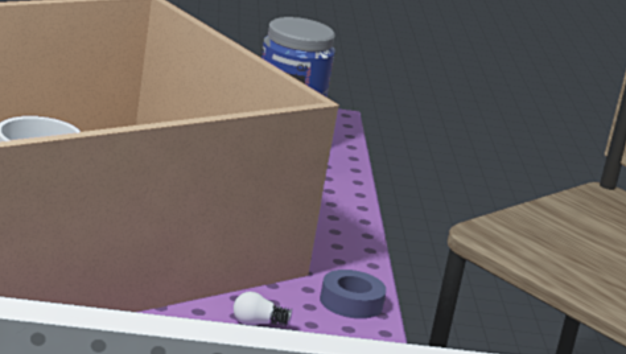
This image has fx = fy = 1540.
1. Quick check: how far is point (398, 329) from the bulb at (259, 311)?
Around 0.13 meters.
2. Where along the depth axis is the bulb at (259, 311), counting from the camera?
Around 1.30 meters.
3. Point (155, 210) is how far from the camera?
Around 1.27 meters.
